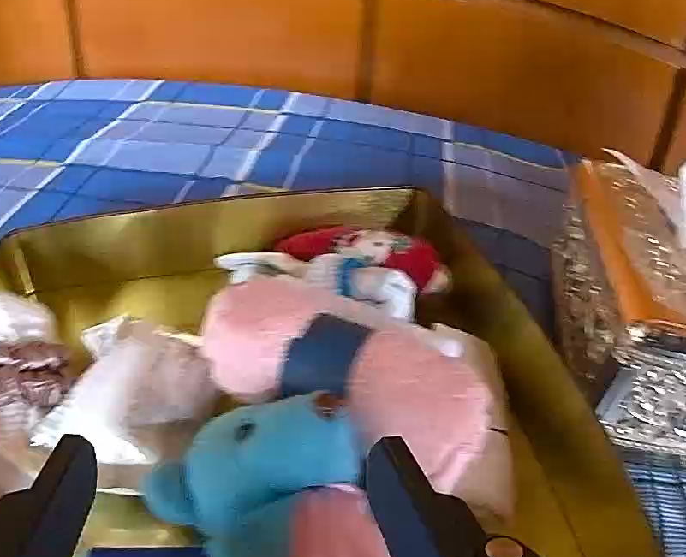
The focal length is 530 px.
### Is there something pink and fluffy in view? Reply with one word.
Yes

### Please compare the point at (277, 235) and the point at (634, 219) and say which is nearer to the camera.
the point at (634, 219)

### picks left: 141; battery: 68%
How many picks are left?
There are 141 picks left.

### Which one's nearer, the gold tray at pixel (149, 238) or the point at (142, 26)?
the gold tray at pixel (149, 238)

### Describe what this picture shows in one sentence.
A gripper is held over a gold tray of soft toys and wrapped items, which sits on a checked cloth in front of a wooden panel.

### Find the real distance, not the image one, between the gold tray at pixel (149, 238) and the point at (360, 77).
approximately 37.8 cm

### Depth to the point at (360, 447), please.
approximately 18.0 cm

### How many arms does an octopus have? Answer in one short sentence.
An octopus has eight arms.

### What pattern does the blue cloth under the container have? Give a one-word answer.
Plaid

